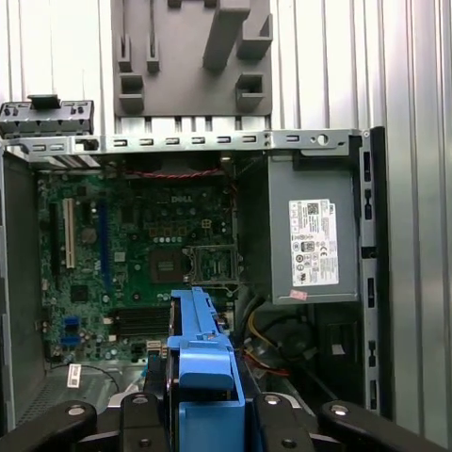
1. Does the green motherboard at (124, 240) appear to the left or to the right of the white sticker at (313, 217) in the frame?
left
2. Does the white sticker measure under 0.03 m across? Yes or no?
No.
